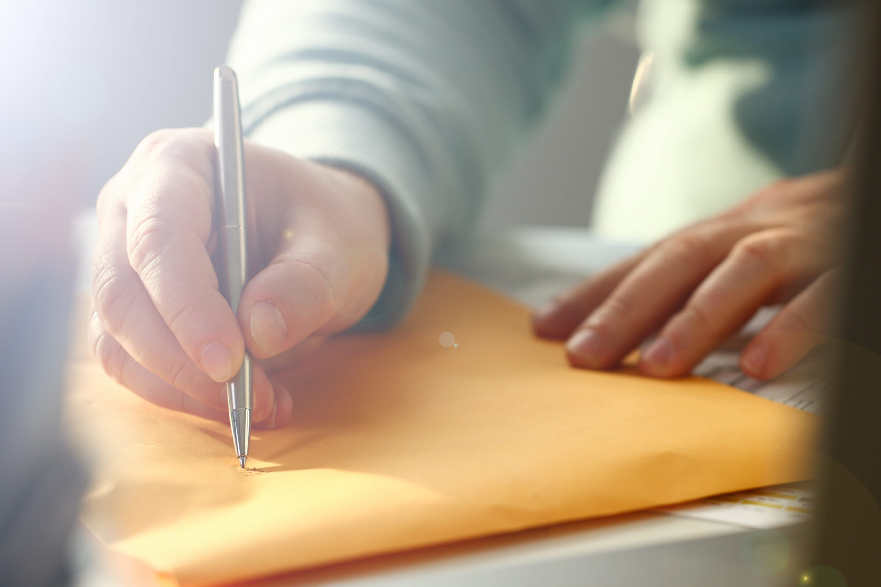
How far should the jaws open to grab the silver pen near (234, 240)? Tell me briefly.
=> Roughly 0.3 in.
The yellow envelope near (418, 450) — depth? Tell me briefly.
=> Close to 14.3 in.
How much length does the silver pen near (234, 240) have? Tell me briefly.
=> My estimate is 5.2 in.
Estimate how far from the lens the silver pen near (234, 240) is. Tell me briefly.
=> 14.3 in.
